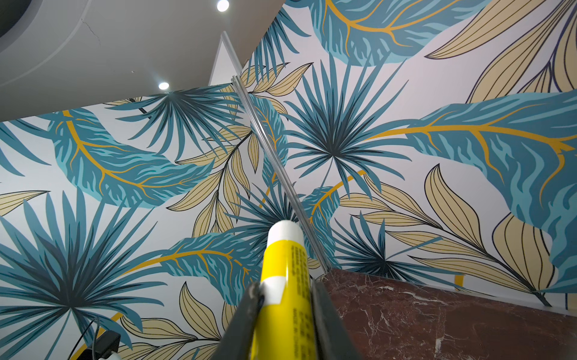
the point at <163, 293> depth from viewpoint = 635 millimetres
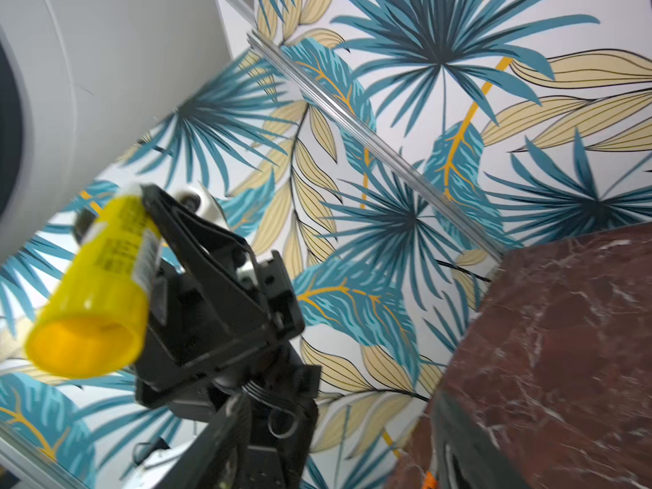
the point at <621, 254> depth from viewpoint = 491 millimetres
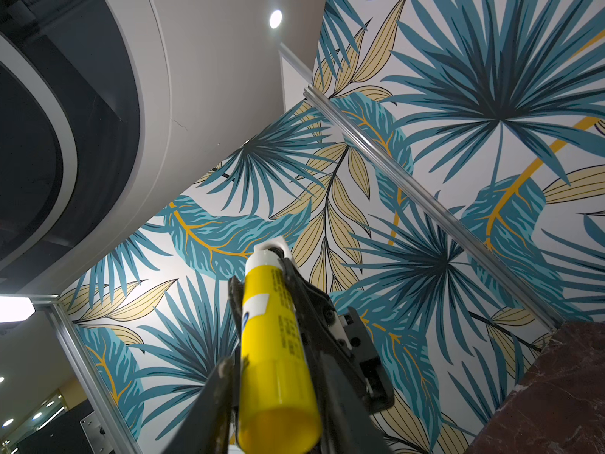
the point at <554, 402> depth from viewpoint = 577 millimetres
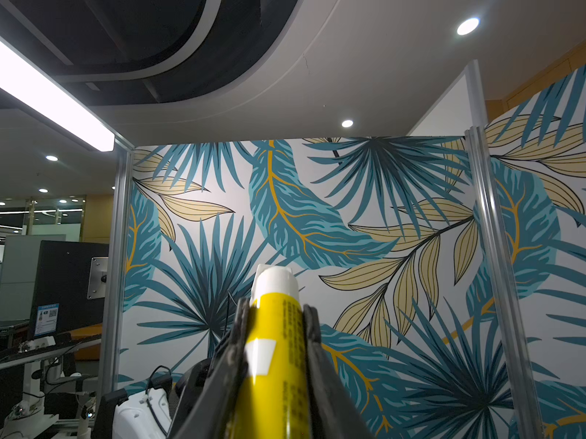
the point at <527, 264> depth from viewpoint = 643 millimetres
